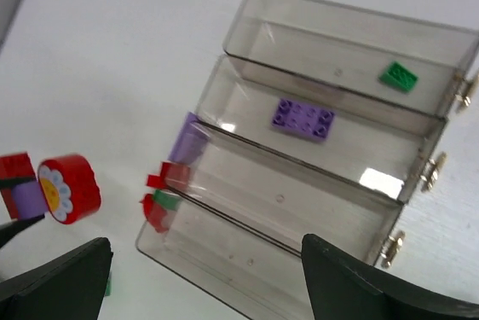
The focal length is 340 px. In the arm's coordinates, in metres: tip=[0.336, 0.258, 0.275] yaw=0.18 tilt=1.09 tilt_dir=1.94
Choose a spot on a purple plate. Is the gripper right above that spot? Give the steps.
Purple plate: at (302, 119)
Going straight down, the gripper lands at: (289, 253)
Error right in the picture: about 0.027 m
Error up in the picture: about 0.143 m
Picture right, in the arm's axes = (cos(yaw), sin(yaw)) = (cos(0.18), sin(0.18)) = (0.984, 0.179)
Picture up, in the arm's axes = (-sin(yaw), cos(yaw)) = (-0.179, 0.984)
Move = error right * picture right + error up * picture up = 0.027 * (0.984, 0.179) + 0.143 * (-0.179, 0.984) = (0.001, 0.146) m
Target = tip + move = (0.336, 0.258) + (0.001, 0.146) = (0.337, 0.404) m
Length of the move = sqrt(0.001^2 + 0.146^2) = 0.146 m
Lined up (within 0.02 m)? 0.146 >= 0.02, so no
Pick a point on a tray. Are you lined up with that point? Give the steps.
Tray: at (454, 78)
Going straight down, the gripper lands at: (289, 253)
Error right in the picture: about 0.172 m
Error up in the picture: about 0.163 m
Picture right, in the arm's axes = (cos(yaw), sin(yaw)) = (cos(0.18), sin(0.18)) = (0.984, 0.179)
Picture up, in the arm's axes = (-sin(yaw), cos(yaw)) = (-0.179, 0.984)
Move = error right * picture right + error up * picture up = 0.172 * (0.984, 0.179) + 0.163 * (-0.179, 0.984) = (0.140, 0.191) m
Target = tip + move = (0.336, 0.258) + (0.140, 0.191) = (0.476, 0.449) m
Length of the move = sqrt(0.140^2 + 0.191^2) = 0.237 m
Lined up (within 0.02 m)? 0.237 >= 0.02, so no
